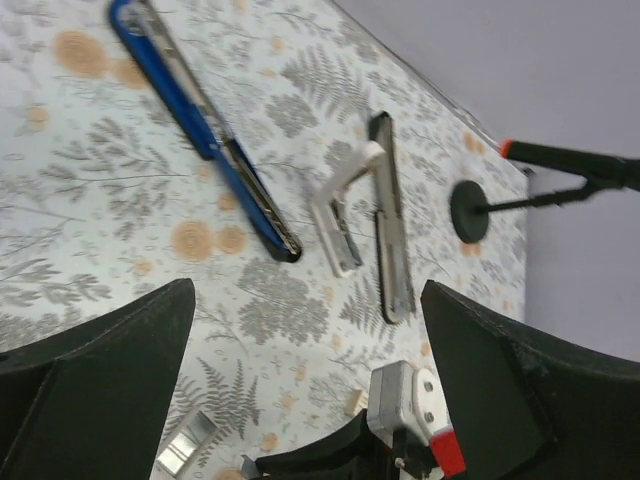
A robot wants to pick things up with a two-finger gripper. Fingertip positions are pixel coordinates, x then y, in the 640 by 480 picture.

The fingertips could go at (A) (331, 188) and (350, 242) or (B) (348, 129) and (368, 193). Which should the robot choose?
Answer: B

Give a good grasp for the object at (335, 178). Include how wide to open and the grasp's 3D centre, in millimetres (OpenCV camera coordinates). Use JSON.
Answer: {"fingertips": [[338, 143], [367, 192]], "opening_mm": 59, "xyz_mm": [42, -77, 402]}

